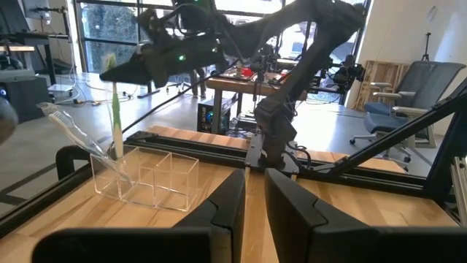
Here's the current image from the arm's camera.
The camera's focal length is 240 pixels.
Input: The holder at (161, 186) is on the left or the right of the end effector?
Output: left
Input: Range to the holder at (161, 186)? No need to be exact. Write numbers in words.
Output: four hundred seventy-one millimetres
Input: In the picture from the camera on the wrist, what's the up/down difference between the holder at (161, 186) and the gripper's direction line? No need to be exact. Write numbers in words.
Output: down by two hundred five millimetres
